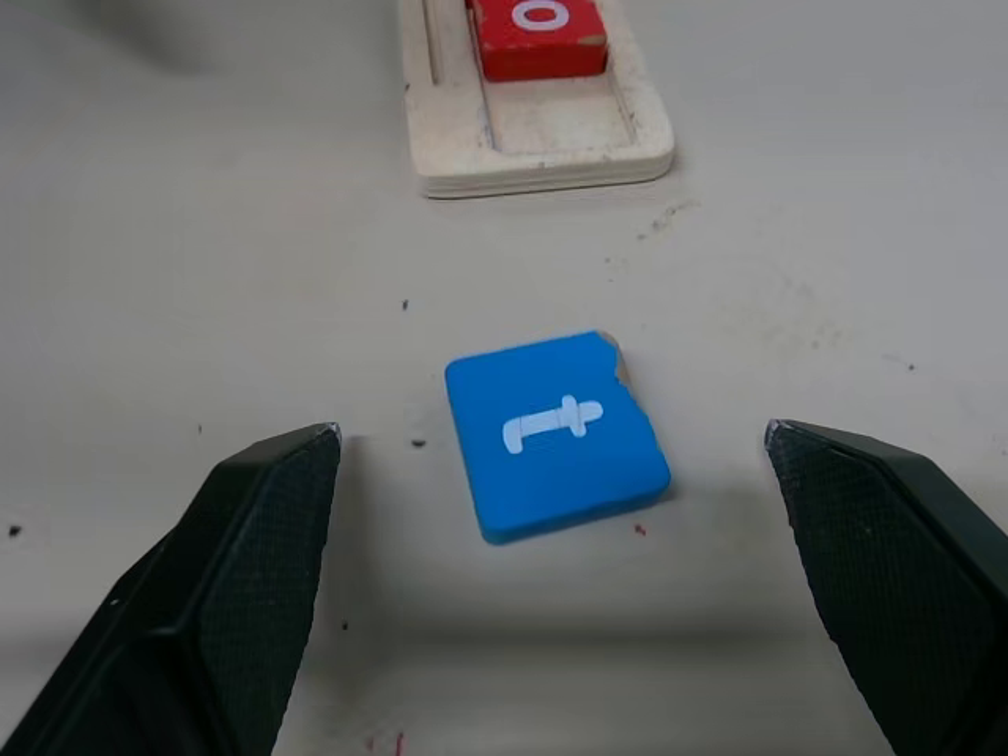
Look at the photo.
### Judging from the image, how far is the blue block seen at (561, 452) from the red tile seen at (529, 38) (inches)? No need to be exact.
4

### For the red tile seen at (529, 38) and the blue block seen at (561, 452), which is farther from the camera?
red tile

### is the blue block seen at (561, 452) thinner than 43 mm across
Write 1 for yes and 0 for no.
1

